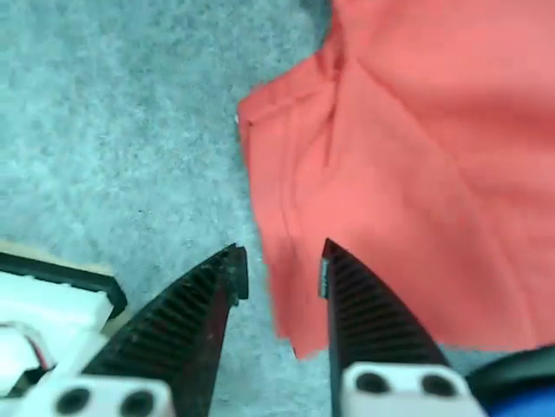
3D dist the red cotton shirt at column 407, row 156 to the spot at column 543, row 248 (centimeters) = 7.2
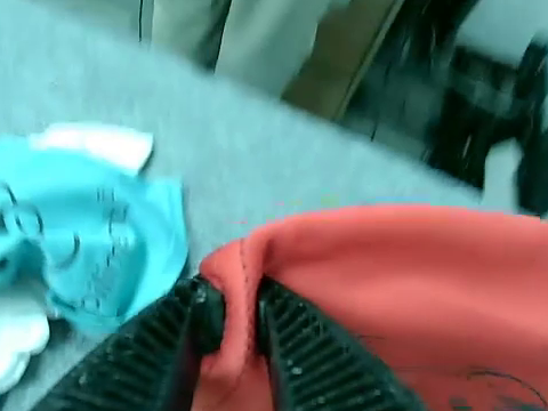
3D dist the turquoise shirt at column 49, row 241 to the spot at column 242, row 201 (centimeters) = 18.2
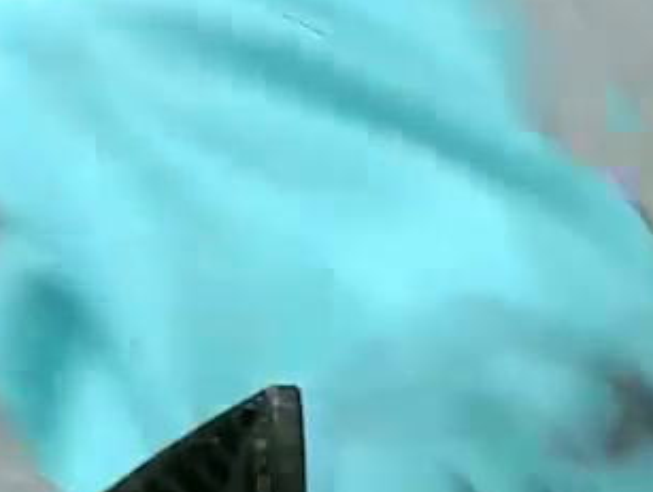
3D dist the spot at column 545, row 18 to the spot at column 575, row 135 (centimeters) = 3.5
